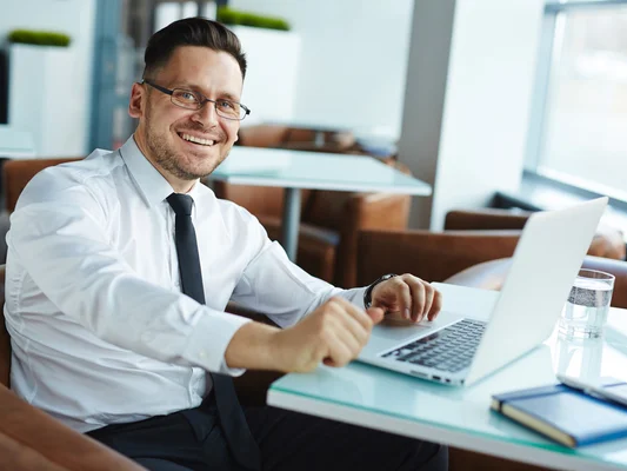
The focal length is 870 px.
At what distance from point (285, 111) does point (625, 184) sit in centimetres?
454

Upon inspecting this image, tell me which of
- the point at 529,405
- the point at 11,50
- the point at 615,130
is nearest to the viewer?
the point at 529,405

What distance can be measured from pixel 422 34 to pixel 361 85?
157 inches

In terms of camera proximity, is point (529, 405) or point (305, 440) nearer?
point (529, 405)

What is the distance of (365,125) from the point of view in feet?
28.6

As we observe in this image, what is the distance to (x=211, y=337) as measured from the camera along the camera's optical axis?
130cm

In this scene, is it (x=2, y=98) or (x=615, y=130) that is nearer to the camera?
(x=615, y=130)

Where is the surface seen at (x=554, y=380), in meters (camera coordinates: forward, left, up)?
(1.40, -0.39, -0.24)

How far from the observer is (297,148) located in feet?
17.7

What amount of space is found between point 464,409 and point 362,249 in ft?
7.04

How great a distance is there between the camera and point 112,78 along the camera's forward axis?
952 cm

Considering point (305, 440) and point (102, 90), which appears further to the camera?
point (102, 90)

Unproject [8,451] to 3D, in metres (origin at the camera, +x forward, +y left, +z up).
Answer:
(1.20, 0.42, -0.30)

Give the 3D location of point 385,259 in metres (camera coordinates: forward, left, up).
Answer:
(3.28, -0.27, -0.09)

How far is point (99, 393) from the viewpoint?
1.67 metres

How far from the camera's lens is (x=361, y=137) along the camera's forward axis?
25.3 feet

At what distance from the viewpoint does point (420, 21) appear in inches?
195

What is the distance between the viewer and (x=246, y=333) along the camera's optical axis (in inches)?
50.7

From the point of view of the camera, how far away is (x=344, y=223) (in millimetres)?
4194

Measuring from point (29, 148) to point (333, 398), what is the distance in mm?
2734

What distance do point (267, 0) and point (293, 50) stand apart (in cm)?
63

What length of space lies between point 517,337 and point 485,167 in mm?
3613

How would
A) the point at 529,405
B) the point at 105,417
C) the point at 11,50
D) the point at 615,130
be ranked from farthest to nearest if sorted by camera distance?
the point at 11,50 → the point at 615,130 → the point at 105,417 → the point at 529,405
